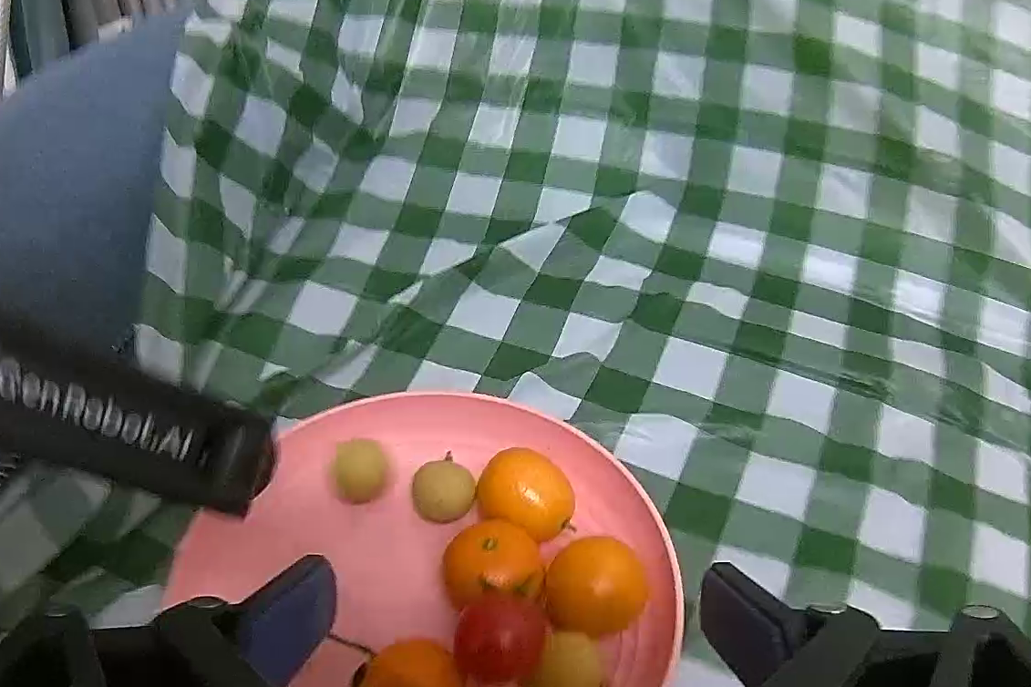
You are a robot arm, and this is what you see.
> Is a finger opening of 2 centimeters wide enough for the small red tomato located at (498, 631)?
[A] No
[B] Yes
[A]
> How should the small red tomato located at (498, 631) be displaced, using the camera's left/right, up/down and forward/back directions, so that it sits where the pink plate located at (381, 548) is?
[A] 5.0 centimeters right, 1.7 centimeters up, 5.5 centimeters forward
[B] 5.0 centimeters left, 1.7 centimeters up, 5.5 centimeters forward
[B]
